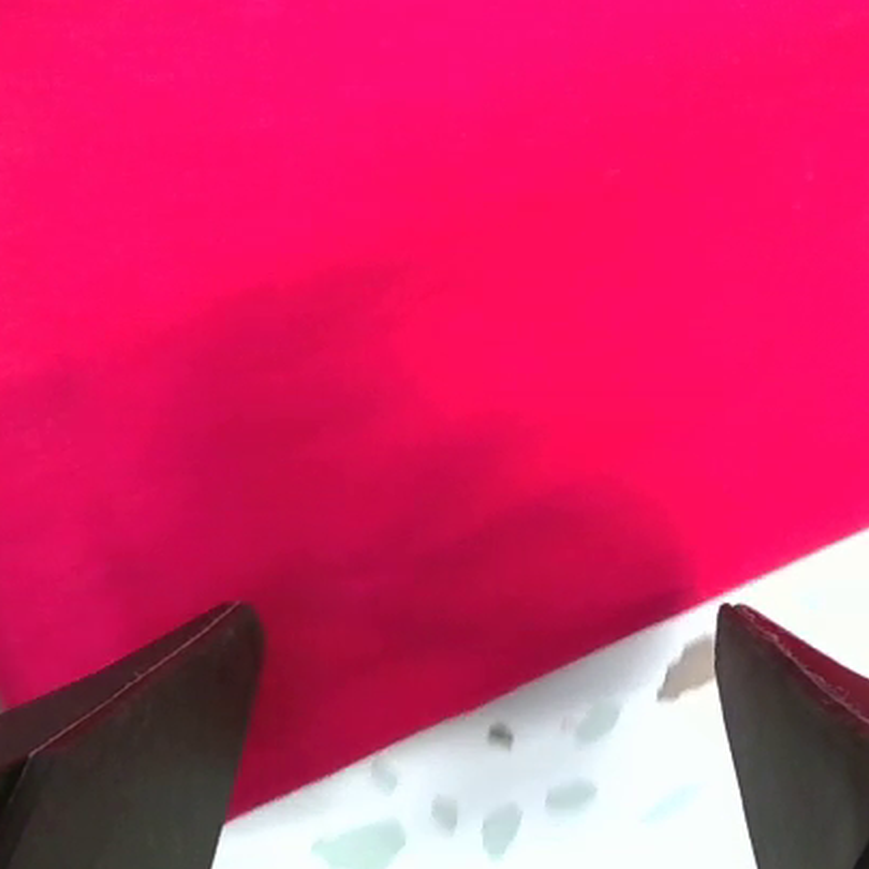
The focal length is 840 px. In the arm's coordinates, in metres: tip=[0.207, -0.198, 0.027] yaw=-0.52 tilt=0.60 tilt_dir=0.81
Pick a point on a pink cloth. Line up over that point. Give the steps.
Pink cloth: pixel (458, 314)
Going straight down, the gripper lands at: (474, 587)
Offset right in the image ≈ -0.003 m
Offset up in the image ≈ 0.053 m
Image right, in the arm's axes = (cos(yaw), sin(yaw)) = (cos(-0.52), sin(-0.52)) = (0.868, -0.497)
Image up, in the arm's axes = (-sin(yaw), cos(yaw)) = (0.497, 0.868)
Move = offset right × image right + offset up × image up = -0.003 × (0.868, -0.497) + 0.053 × (0.497, 0.868) = (0.024, 0.047) m
Target = tip + move = (0.207, -0.198) + (0.024, 0.047) = (0.231, -0.151) m
Distance to move = √(0.024² + 0.047²) = 0.053 m
Already lined up (within 0.02 m)? 0.053 ≥ 0.02, so no
